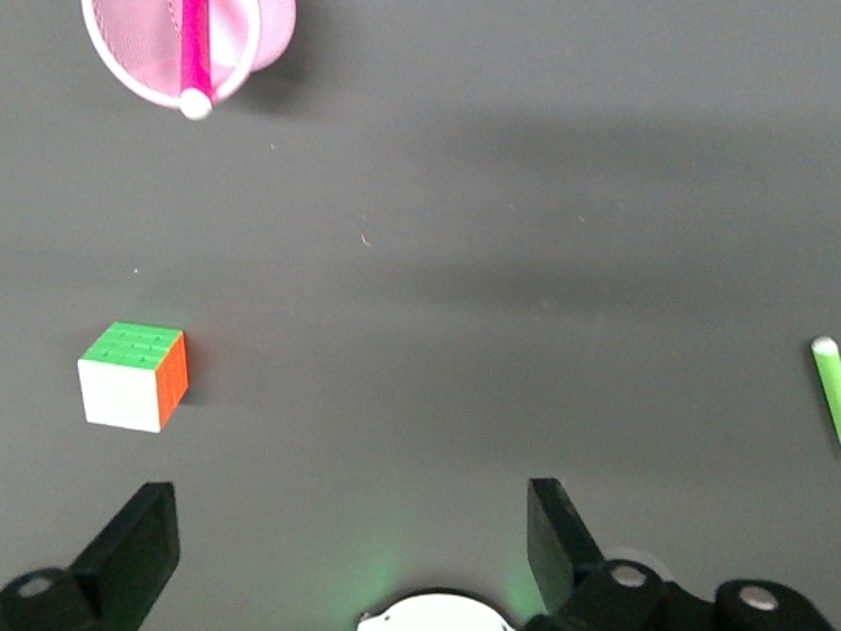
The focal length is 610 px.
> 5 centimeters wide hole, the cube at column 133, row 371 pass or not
nope
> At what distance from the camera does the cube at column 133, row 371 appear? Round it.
Depth: 45 centimeters.
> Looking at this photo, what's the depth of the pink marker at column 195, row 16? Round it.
That's 32 centimeters.
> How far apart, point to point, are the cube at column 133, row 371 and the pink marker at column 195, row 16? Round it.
Roughly 26 centimeters in a straight line.
